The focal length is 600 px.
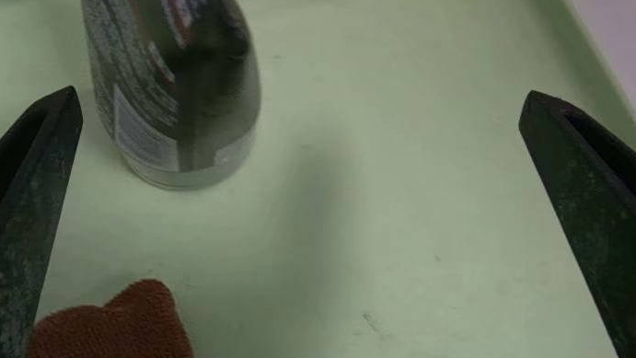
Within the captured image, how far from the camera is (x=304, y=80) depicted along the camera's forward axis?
0.692ft

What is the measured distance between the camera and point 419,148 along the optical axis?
20.9 cm

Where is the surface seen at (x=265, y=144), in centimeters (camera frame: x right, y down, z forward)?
(-1.8, -1.2, 20.2)

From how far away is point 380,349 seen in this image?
0.189 meters

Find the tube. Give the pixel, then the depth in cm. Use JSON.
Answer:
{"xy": [155, 12], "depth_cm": 9.7}

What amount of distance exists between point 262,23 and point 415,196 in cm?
8.3

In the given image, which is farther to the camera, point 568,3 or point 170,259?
point 568,3

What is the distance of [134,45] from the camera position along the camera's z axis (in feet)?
0.361

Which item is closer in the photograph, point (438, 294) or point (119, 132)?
point (119, 132)

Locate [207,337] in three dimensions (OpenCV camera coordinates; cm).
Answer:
(-3.4, 4.8, 18.3)

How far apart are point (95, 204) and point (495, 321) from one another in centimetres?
13.2

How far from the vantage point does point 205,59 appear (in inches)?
3.59

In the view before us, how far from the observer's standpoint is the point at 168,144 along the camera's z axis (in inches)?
5.34

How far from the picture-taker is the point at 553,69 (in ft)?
0.738

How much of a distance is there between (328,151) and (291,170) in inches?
0.57

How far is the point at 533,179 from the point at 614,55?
6.5cm

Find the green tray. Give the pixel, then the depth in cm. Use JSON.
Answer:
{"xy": [405, 65], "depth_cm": 21.8}

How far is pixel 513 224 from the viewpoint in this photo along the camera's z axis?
0.675 ft

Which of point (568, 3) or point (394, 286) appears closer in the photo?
point (394, 286)
